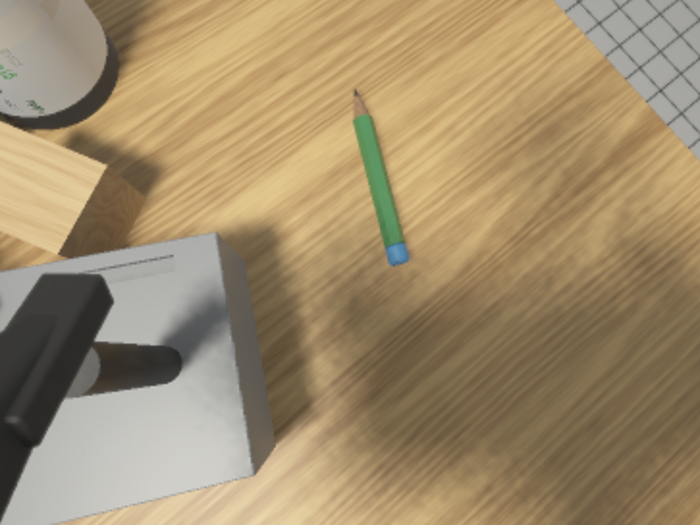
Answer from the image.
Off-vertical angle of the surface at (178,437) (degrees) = 90
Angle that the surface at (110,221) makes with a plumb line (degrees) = 0
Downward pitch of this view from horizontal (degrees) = 81
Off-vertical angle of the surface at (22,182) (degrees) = 90
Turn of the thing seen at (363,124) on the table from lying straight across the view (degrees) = 76
